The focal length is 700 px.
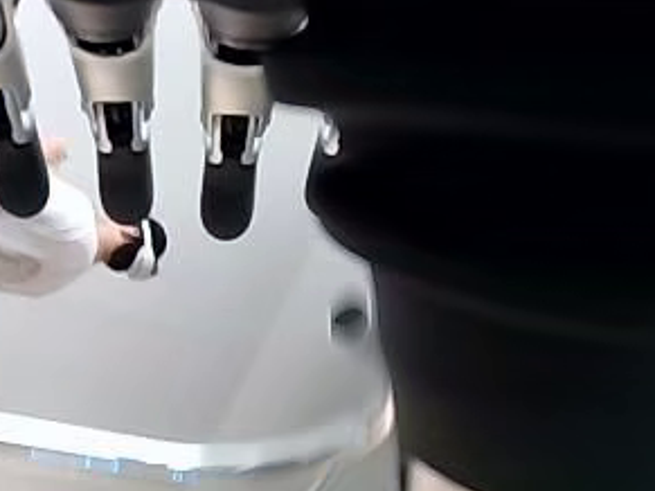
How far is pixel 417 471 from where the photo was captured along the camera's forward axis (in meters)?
0.06

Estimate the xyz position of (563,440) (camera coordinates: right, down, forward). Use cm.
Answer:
(1.5, 1.3, 4.8)

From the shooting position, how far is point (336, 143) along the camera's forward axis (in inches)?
2.69

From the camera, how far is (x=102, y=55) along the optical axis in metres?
0.14

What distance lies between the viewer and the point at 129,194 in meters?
0.20

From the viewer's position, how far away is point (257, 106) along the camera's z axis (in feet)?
0.50

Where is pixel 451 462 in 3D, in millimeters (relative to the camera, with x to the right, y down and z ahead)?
(9, 16, 52)

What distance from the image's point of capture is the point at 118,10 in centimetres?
11.1

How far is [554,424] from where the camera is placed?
0.05 meters

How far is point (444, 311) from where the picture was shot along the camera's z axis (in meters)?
0.05

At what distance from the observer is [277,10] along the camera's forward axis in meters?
0.09

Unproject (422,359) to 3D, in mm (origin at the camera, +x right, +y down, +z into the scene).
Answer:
(7, 8, 52)
